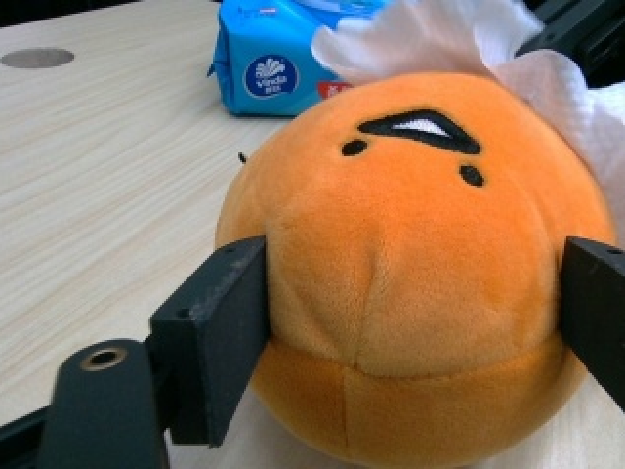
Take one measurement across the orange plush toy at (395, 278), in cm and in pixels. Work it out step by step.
True size ≈ 8.4 cm
Opposite edges: (270, 310), (611, 225)
Size in pixels = √((611 − 270)² + (310 − 225)²) = 351 px
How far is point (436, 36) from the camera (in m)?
0.143
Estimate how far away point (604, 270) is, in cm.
7.9
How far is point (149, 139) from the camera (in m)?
0.268
